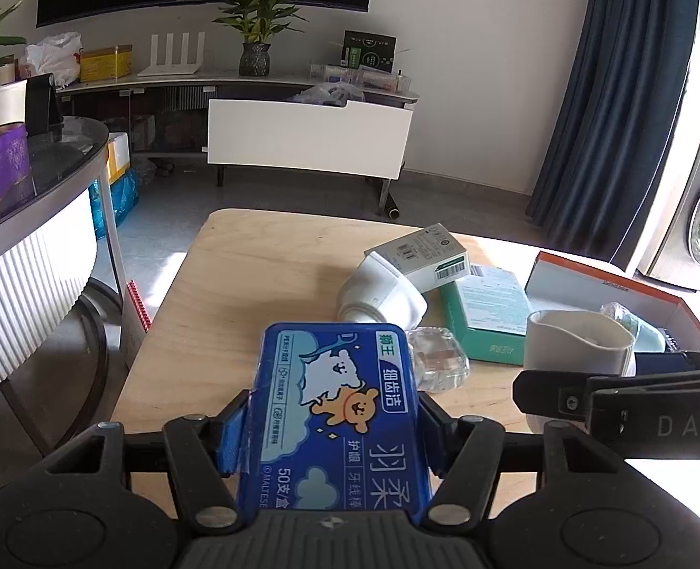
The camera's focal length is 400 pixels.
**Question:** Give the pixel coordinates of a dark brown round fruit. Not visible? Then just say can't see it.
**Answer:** can't see it

**Question:** How far is pixel (644, 279) from where the picture was taken? [millimetres] Roughly is fine.
**Answer:** around 1429 millimeters

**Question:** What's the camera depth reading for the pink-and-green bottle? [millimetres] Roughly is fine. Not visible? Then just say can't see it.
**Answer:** can't see it

**Question:** nearer the camera? the blue floss-pick tin or pixel (600, 30)
Not visible? Then just say can't see it.
**Answer:** the blue floss-pick tin

